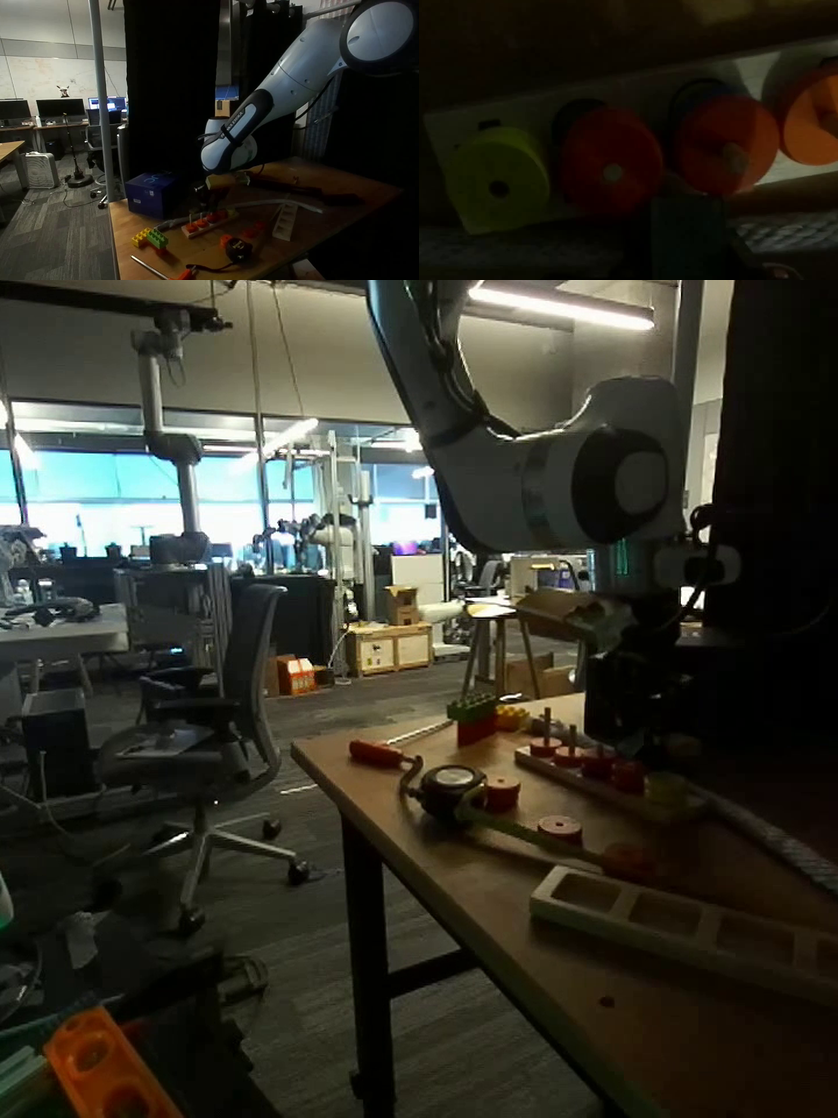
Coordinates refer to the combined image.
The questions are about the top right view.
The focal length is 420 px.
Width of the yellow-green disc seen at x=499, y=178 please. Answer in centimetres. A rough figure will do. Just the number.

4

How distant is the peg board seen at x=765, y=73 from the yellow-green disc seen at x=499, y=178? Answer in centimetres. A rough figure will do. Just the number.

10

